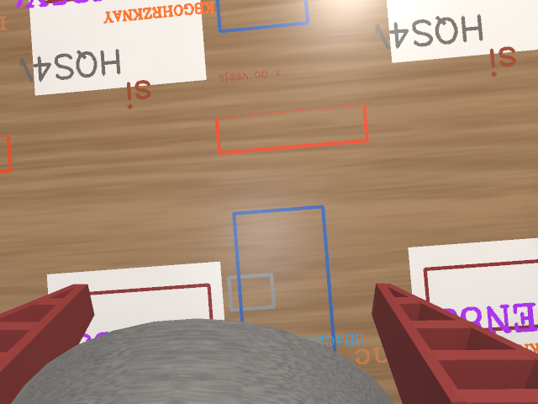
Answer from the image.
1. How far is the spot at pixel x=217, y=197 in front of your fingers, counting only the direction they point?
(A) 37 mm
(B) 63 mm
B
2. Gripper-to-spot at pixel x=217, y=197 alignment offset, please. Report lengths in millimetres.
Left: 12 mm / up: 12 mm.
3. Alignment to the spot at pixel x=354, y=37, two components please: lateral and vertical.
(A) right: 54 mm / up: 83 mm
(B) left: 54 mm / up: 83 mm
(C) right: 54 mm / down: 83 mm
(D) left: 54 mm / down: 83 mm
A
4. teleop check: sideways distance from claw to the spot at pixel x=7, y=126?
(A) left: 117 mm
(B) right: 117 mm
A
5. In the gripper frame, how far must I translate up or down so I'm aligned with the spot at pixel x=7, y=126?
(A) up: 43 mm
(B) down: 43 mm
A
